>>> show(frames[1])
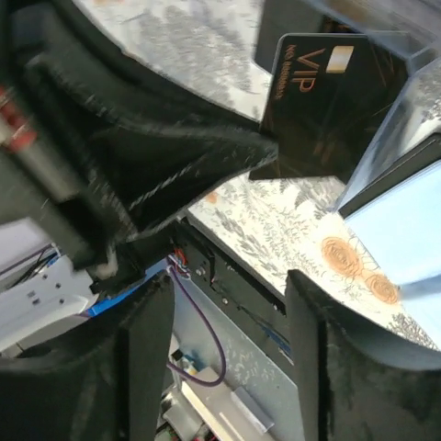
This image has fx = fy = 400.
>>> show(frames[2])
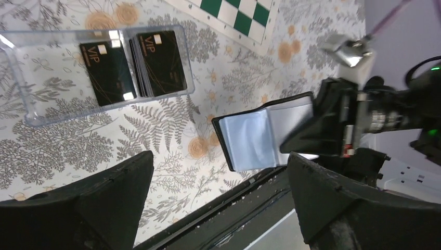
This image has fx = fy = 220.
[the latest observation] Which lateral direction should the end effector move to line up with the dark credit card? left
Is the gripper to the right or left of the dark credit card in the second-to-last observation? left
